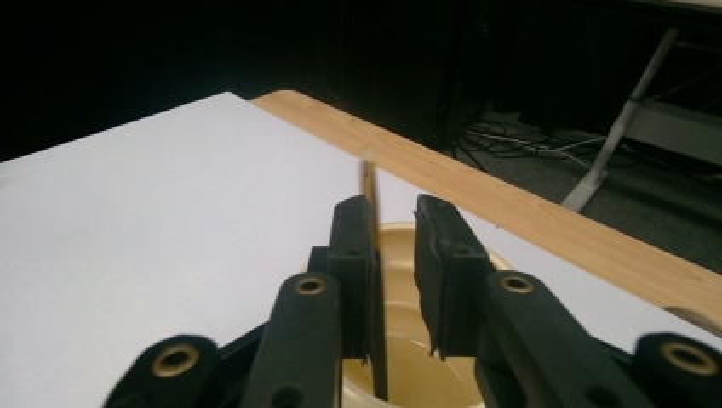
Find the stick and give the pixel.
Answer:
(372, 209)

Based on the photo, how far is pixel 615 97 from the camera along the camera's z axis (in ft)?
5.481

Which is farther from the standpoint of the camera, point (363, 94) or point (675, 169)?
point (675, 169)

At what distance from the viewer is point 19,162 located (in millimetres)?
358

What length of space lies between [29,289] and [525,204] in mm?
415

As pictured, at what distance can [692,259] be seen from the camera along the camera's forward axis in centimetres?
128.6

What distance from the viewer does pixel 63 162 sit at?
362mm

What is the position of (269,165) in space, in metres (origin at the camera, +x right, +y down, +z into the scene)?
(-0.092, -0.039, 0.375)

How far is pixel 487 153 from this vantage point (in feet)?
5.766

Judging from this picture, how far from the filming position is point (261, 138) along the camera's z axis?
41.6 cm

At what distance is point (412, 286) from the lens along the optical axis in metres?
0.196

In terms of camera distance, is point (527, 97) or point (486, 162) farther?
point (527, 97)

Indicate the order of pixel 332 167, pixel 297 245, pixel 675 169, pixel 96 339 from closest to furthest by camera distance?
pixel 96 339 → pixel 297 245 → pixel 332 167 → pixel 675 169

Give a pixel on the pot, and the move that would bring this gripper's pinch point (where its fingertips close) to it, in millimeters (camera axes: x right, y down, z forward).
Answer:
(401, 378), offset (13, 89, 89)

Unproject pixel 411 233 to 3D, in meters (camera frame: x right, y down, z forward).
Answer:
(0.023, 0.014, 0.171)

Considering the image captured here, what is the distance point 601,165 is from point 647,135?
178mm

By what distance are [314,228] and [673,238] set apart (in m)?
1.601

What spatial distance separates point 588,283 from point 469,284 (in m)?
0.253

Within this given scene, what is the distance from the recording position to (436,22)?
1300mm
